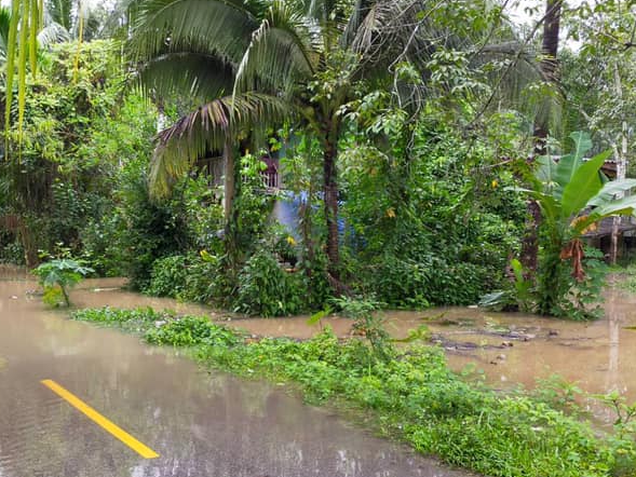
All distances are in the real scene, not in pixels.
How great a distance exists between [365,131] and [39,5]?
1169 centimetres

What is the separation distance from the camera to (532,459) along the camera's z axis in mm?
5745

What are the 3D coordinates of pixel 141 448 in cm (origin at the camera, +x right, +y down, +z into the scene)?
(-144, 172, 617)

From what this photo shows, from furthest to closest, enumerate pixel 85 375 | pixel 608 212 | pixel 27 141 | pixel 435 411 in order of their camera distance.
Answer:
pixel 27 141 > pixel 608 212 > pixel 85 375 > pixel 435 411

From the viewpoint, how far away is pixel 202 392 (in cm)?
832

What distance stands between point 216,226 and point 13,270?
1305cm

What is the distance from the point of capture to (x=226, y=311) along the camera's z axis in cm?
1486

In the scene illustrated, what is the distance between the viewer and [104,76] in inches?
956

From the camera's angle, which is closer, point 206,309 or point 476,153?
point 476,153

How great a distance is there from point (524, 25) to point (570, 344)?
6.17 meters

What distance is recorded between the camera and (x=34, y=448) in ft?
20.1

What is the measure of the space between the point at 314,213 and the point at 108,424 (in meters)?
8.46

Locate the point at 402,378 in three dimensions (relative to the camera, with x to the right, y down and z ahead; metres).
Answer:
(0.88, 1.47, 8.16)

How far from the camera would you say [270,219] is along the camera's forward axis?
1496 cm

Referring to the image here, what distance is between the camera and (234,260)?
15.2 metres

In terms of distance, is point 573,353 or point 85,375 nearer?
point 85,375

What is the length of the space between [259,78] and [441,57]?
603 centimetres

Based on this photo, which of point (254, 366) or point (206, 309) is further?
point (206, 309)

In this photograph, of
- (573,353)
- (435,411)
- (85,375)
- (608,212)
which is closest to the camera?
(435,411)

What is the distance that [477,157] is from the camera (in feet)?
33.8

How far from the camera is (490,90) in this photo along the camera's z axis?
973cm

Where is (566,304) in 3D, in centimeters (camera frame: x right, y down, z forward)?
(450, 122, 1445)

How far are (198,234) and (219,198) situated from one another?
83.9 inches
